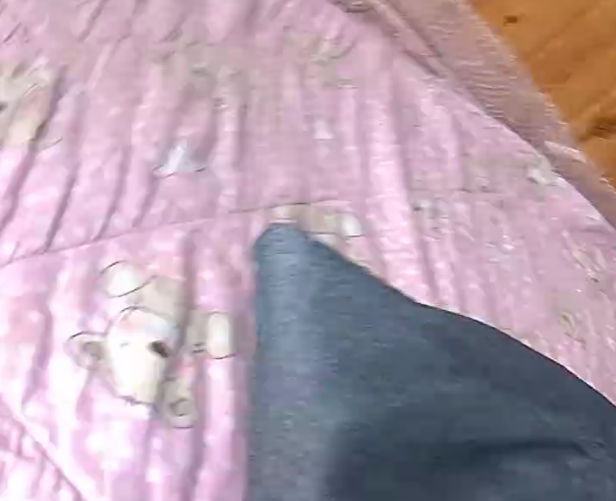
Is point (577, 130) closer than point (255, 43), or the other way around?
point (255, 43)

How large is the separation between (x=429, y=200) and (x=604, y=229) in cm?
33.7

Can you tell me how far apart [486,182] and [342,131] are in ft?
0.589

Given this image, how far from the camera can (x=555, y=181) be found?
62.9 centimetres

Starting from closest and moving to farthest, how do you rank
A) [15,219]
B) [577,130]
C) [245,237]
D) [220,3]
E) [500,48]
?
1. [15,219]
2. [245,237]
3. [220,3]
4. [500,48]
5. [577,130]

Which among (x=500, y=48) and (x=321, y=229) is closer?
(x=321, y=229)

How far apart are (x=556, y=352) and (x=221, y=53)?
304mm

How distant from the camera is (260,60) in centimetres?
38.5

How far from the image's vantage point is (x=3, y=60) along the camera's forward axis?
248 millimetres

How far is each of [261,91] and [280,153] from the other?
49 mm

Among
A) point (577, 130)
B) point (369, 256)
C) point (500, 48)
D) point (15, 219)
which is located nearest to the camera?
point (15, 219)

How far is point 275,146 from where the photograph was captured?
340mm

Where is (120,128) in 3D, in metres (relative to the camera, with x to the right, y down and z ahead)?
(-0.080, -0.055, 0.270)

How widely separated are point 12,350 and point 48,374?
1.4cm

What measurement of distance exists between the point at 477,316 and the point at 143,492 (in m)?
0.254

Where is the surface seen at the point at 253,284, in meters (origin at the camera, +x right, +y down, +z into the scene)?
(-0.023, 0.014, 0.267)

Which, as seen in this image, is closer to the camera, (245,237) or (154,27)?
(245,237)

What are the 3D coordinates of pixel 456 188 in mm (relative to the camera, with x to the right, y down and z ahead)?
(109, -48, 470)

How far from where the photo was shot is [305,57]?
426 mm

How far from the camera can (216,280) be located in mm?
254

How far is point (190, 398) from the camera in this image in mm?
212

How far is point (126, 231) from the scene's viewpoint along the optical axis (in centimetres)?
23.8

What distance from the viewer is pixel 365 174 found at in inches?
15.10
